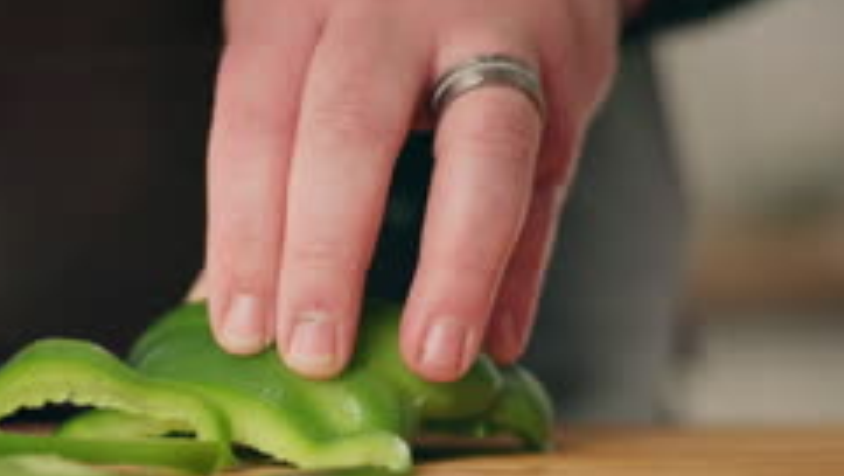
Judging from the image, the silver ring @ (488, 78) is about 2.1cm long.
Measured in 3D, the distance from the sliced green pepper @ (236, 407) to the silver ring @ (488, 78) is 8.8cm.
